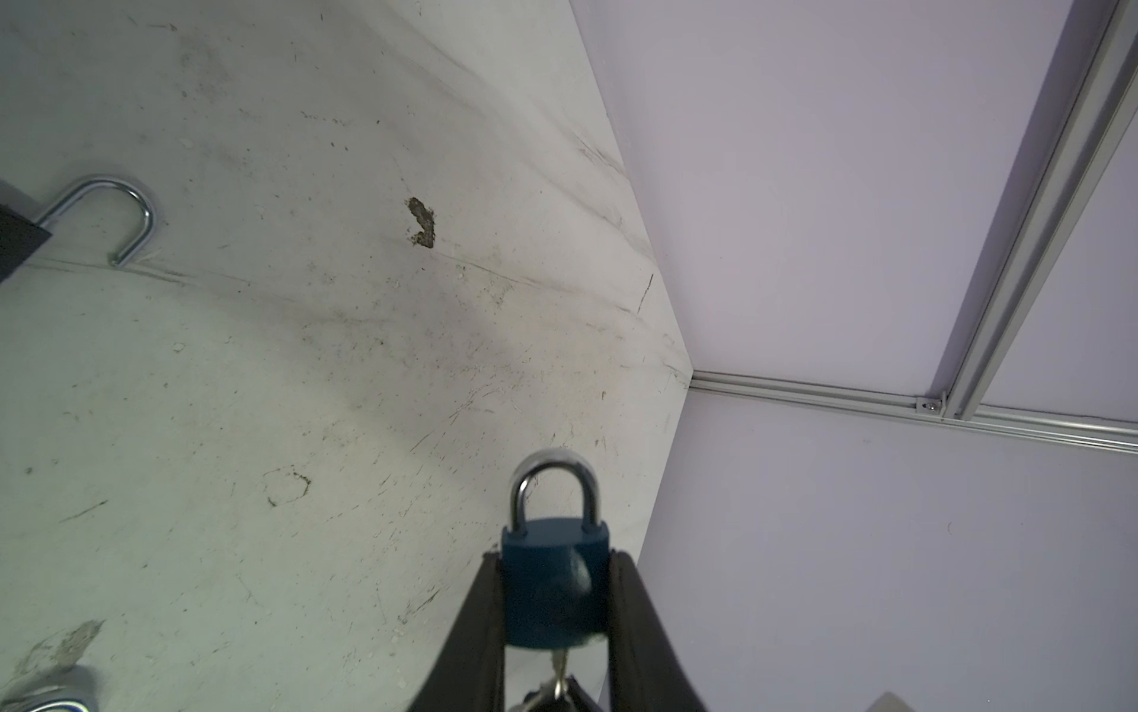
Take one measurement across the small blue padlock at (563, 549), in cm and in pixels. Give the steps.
Real span ≈ 2.3 cm
Endpoints: (501, 549), (609, 549)
Span in pixels = 609 − 501 = 108 px
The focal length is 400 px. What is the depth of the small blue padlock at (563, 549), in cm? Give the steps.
Depth = focal length × real span ÷ span in pixels = 400 × 2.3 ÷ 108 = 8.5 cm
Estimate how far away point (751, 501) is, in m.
0.68
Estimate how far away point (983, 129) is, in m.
0.35
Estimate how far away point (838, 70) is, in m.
0.36
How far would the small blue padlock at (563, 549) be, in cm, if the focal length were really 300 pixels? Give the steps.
Depth = focal length × real span ÷ span in pixels = 300 × 2.3 ÷ 108 = 6.4 cm
